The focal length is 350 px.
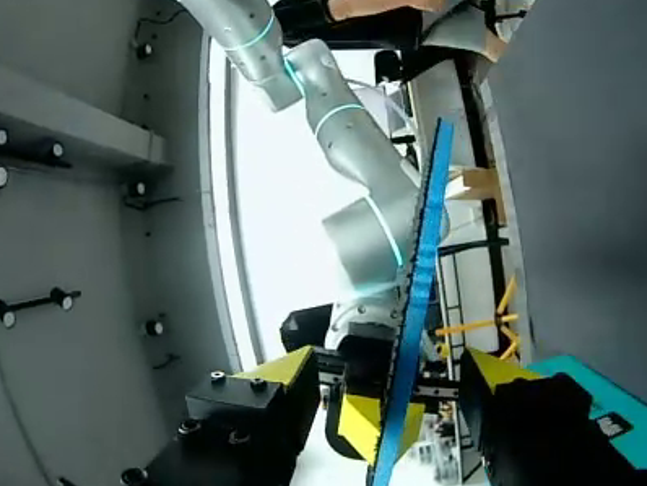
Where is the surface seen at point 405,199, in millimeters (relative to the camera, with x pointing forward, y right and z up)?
(383, 93, 50)

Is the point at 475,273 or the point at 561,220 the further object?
the point at 475,273

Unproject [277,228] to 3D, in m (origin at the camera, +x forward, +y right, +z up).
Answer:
(3.242, -0.441, 0.134)

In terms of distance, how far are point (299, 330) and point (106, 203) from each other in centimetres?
201.9

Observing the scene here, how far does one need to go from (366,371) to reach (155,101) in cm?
367.4

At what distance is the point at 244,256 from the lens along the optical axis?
3310 millimetres

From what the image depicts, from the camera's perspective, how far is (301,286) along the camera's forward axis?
126.80 inches

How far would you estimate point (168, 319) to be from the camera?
3135 mm

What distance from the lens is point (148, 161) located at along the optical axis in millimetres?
2737

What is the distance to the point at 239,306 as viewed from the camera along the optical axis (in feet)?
10.091

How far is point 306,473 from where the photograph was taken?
10.825 feet

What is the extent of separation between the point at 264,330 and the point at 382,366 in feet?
10.644

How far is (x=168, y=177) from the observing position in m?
3.087

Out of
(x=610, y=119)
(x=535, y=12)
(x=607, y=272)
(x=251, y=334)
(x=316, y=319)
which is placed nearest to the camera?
(x=610, y=119)

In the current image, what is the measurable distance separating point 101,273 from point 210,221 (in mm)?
1128

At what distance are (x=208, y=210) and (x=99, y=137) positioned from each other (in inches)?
49.27

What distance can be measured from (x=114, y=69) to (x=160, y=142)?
0.945 m

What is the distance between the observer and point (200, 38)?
300.9cm

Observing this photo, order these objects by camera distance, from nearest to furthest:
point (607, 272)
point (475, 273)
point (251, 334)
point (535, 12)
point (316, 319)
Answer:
point (607, 272) → point (535, 12) → point (316, 319) → point (475, 273) → point (251, 334)

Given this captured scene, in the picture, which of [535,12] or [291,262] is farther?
[291,262]

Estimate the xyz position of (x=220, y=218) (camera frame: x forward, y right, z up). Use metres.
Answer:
(3.090, -0.964, 0.212)

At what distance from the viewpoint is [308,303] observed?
3.216 m

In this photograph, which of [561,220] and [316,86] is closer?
[316,86]
